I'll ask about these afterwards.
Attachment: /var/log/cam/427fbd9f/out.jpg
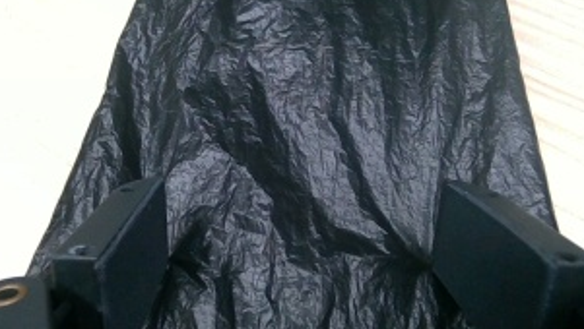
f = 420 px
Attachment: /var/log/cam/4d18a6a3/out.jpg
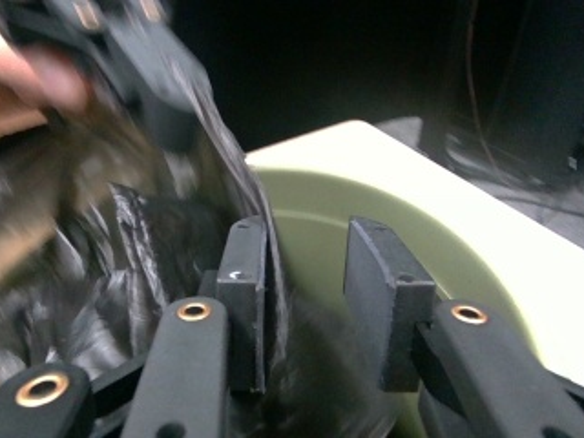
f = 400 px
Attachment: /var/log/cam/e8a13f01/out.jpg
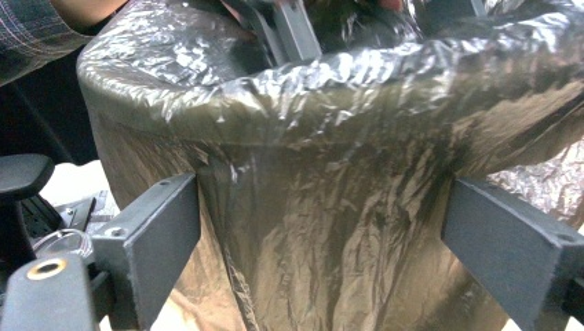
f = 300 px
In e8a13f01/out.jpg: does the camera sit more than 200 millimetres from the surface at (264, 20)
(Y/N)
N
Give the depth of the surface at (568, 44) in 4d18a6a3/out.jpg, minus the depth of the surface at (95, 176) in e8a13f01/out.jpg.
-294 millimetres
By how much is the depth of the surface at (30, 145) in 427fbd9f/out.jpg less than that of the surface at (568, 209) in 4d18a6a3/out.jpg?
1430 millimetres
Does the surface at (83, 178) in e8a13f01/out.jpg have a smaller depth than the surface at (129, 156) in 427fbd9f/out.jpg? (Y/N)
N
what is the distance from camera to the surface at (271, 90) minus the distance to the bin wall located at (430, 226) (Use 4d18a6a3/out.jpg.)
approx. 1060 millimetres
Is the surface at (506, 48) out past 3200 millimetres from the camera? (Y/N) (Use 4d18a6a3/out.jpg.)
N
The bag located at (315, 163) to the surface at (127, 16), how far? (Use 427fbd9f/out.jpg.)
approx. 89 millimetres
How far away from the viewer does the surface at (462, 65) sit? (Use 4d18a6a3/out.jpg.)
approx. 1447 millimetres
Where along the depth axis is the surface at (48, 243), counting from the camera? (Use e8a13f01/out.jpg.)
approx. 1168 millimetres
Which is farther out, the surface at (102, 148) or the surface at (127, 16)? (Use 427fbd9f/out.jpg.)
the surface at (127, 16)
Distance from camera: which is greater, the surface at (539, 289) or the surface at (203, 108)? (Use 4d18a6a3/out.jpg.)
the surface at (539, 289)
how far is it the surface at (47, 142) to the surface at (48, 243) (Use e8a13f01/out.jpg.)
approx. 397 millimetres
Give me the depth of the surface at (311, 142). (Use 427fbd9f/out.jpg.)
approx. 125 millimetres
